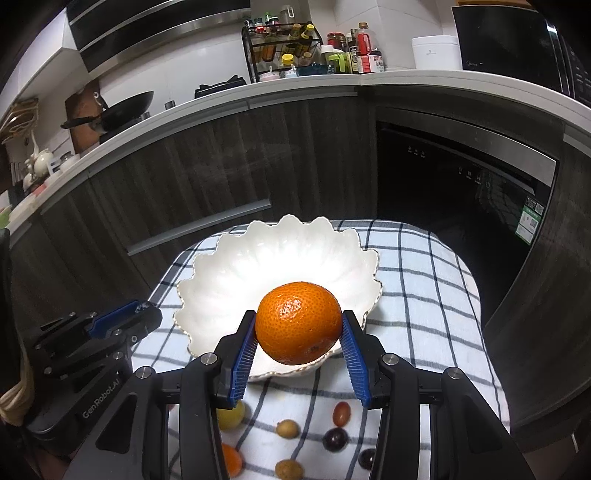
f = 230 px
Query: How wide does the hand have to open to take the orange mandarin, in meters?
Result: Just about 0.041 metres.
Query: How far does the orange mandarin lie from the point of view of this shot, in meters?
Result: Close to 0.096 metres.
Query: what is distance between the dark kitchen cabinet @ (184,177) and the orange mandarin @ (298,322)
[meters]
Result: Somewhere around 0.700 metres.
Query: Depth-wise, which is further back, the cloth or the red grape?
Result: The cloth is farther.
